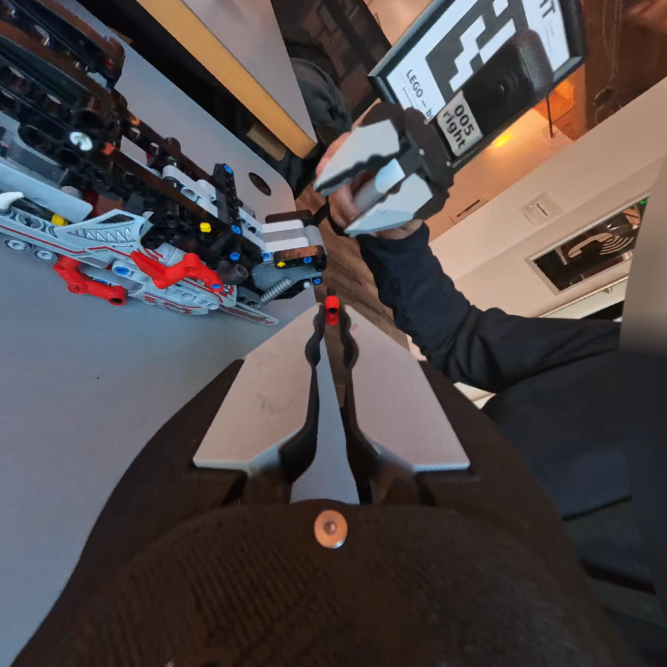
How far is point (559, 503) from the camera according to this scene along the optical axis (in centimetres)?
25.9

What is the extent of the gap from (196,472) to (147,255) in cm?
10.7

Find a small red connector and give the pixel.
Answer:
(331, 307)

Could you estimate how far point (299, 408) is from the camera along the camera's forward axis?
7.8 cm

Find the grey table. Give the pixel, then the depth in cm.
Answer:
(90,397), 12.5 cm

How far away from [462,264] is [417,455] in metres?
2.967

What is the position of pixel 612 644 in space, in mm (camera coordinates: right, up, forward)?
(41, -46, 41)

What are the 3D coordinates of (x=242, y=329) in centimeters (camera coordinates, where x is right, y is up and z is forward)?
(-7.0, 0.3, 21.5)

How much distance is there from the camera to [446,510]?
0.055 metres

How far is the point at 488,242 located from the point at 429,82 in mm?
2480

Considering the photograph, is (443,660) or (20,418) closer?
(443,660)

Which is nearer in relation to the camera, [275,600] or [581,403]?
[275,600]

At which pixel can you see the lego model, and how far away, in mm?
[173, 231], 122 mm

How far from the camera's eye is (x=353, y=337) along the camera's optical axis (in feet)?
0.346

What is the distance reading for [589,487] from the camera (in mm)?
252

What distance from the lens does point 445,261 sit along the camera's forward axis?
2.809 meters

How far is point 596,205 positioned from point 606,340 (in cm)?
263.1

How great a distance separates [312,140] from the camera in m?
0.402

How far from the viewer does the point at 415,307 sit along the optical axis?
408mm

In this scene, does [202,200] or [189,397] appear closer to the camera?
[202,200]
